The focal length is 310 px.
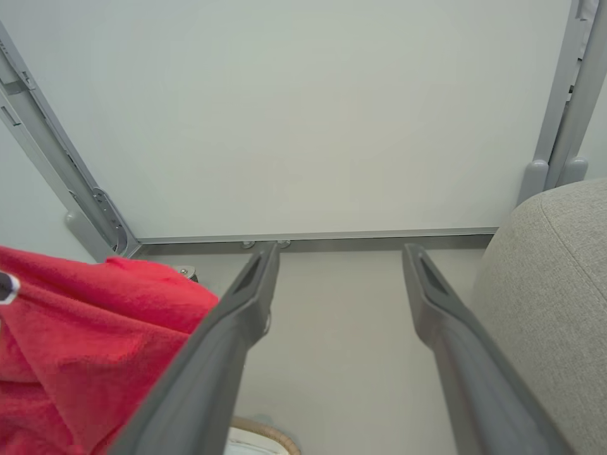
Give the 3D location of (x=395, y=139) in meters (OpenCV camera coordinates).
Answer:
(0.172, -0.163, 0.566)

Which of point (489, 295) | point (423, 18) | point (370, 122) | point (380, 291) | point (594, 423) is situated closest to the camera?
point (594, 423)

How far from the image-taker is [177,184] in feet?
2.38

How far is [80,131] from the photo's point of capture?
682 millimetres

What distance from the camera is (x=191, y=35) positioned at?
0.52 metres

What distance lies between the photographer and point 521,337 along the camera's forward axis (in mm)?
272

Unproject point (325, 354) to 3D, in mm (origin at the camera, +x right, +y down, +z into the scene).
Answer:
(41, 236, 575)

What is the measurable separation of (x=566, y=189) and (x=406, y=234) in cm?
38.9

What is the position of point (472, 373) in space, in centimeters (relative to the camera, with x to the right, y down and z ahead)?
(3.6, 3.1, 6.3)

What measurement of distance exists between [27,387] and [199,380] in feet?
0.61

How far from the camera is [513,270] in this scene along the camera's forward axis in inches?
12.02

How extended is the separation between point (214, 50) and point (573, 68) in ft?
1.92

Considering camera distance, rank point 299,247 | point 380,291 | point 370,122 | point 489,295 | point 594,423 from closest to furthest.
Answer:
point 594,423 < point 489,295 < point 370,122 < point 380,291 < point 299,247

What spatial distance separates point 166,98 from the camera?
1.975 feet

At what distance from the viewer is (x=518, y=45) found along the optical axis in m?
0.44

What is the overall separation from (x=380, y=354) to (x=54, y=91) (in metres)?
0.81

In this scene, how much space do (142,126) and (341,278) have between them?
52.9 cm

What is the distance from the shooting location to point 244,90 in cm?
56.4

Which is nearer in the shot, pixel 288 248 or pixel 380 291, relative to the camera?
pixel 380 291

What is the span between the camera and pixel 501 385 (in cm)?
5.9

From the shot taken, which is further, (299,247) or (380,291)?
(299,247)

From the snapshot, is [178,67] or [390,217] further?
[390,217]

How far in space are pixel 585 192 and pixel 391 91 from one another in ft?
1.08
